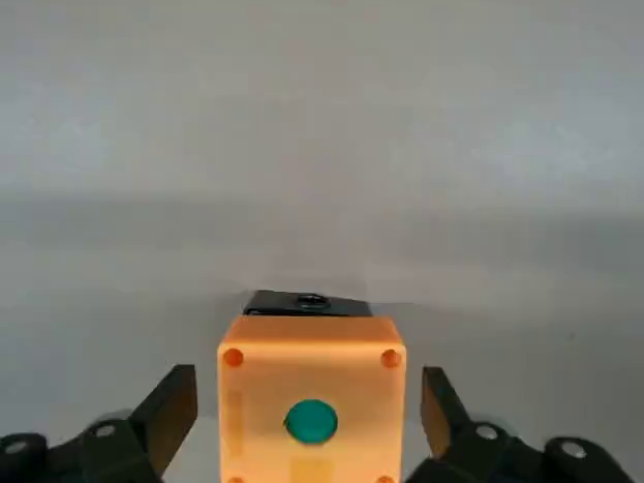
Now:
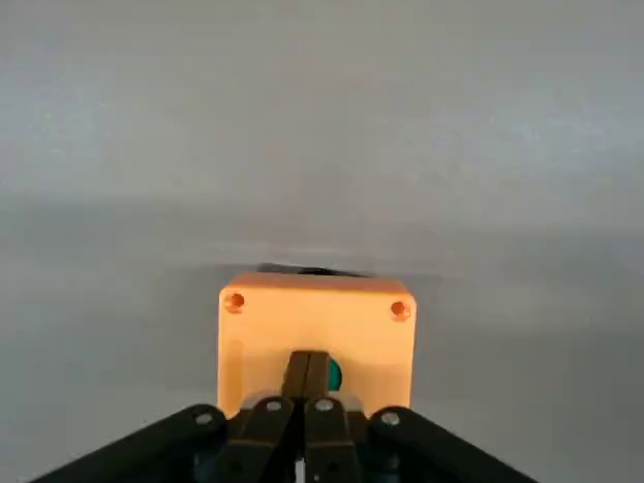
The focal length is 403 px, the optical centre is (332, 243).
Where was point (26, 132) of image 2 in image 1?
[33, 173]
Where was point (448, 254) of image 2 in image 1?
[434, 278]
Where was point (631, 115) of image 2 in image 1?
[606, 143]
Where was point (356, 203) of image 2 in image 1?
[346, 232]
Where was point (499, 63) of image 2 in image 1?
[480, 97]
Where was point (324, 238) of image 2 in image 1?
[316, 266]
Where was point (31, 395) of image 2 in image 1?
[45, 417]
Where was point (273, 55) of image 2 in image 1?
[264, 94]
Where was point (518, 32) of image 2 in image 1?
[497, 67]
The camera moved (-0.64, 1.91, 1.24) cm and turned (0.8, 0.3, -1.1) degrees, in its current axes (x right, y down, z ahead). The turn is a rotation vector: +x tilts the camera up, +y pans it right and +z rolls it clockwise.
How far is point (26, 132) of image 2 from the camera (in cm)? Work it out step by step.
Same point in image 1: (33, 173)
Lens distortion: small
Corrected for the turn = (33, 173) rotated by (-0.8, -0.3, 1.1) degrees = (32, 173)
Shift in y = 173 - 132 = 41 px
Pixels from centre = 173 - 243 = -70 px
Depth = (focal length × move down - pixels from centre × move ahead) / shift = (403 × 1.91 - (-70) × 1.24) / 41 = (769.73 - (-86.8)) / 41 = 856.53 / 41 = 20.9 cm
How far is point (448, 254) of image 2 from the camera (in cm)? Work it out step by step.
Same point in image 1: (434, 278)
Lens distortion: small
Corrected for the turn = (434, 278) rotated by (-0.8, -0.3, 1.1) degrees = (431, 286)
Shift in y = 286 - 254 = 32 px
Pixels from centre = 286 - 243 = 43 px
Depth = (focal length × move down - pixels from centre × move ahead) / shift = (403 × 1.91 - 43 × 1.24) / 32 = (769.73 - 53.32) / 32 = 716.41 / 32 = 22.4 cm
